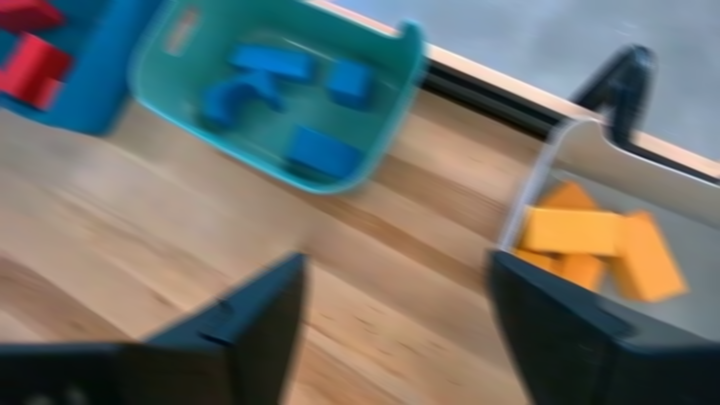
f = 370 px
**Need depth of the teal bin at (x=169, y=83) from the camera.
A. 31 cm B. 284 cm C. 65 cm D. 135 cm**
A

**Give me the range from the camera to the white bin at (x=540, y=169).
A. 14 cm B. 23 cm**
B

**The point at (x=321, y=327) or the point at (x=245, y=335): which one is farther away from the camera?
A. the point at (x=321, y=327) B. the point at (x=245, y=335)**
A

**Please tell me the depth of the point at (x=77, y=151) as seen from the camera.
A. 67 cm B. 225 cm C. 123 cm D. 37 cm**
D

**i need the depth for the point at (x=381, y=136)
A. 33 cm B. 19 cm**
A

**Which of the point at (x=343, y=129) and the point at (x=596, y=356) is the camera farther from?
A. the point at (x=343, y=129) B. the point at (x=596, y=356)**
A

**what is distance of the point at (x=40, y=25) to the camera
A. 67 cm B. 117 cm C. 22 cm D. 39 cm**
D

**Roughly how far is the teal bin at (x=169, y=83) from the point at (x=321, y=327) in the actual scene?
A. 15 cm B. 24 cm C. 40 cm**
B

